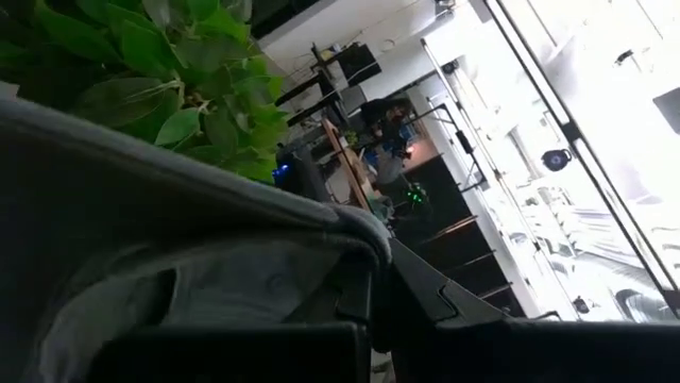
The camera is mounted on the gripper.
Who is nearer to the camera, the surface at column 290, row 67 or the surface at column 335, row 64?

The surface at column 335, row 64.

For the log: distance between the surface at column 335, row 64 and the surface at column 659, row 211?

Around 3.14 metres.

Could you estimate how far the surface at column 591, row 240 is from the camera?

Around 3.49 metres.

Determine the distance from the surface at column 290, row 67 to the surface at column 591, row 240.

Around 4.32 metres.

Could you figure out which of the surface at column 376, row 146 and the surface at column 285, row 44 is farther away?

The surface at column 285, row 44.

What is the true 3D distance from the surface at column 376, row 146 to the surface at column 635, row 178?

Around 2.28 metres.

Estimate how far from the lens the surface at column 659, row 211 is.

Around 2.82 metres.

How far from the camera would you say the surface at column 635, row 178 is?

Around 2.94 metres.

